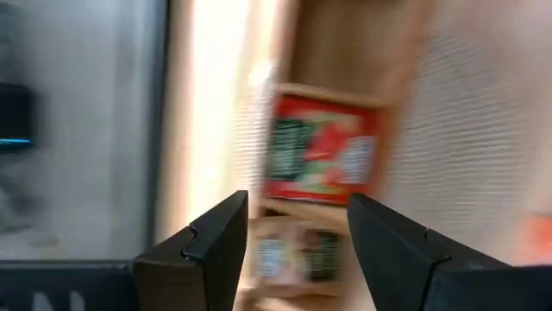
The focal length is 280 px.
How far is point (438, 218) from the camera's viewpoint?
18.7 cm

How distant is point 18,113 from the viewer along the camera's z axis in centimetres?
158.9

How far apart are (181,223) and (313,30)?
0.24m

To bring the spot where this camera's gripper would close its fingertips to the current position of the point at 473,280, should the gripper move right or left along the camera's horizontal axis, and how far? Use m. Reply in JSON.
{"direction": "right", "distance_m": 0.024}

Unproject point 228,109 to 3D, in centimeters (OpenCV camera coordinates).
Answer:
(-4.5, -4.5, 26.0)

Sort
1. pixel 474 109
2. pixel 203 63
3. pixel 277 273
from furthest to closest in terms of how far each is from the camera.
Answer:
pixel 203 63
pixel 277 273
pixel 474 109

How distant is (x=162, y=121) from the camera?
30.2cm

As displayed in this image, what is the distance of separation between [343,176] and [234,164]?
12.0 cm

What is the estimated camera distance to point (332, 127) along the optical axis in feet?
0.57

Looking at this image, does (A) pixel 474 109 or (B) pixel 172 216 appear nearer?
(A) pixel 474 109

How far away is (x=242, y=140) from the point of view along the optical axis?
0.26 metres

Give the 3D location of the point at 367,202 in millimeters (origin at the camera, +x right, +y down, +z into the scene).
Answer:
(31, 15, 96)

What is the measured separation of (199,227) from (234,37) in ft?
0.70

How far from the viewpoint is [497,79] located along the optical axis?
0.17m

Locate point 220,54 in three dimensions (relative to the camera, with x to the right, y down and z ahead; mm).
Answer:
(-53, -94, 256)

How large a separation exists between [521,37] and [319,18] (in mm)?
119

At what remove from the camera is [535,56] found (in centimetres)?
15.7

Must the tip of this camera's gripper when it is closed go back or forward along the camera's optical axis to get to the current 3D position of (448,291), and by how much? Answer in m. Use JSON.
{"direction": "back", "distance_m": 0.055}

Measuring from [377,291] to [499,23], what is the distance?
0.570 feet

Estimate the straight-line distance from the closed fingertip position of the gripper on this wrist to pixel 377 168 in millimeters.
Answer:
78

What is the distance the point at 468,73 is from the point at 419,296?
15.7 centimetres

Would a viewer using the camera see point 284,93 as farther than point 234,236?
Yes

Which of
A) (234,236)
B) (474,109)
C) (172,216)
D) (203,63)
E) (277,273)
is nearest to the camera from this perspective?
(234,236)

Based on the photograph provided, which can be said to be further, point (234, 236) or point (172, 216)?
point (172, 216)

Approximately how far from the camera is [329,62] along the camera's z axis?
190 millimetres

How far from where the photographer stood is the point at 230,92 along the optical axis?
25.7 cm

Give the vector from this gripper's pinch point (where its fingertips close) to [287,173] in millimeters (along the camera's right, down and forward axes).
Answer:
(-4, -9, 76)
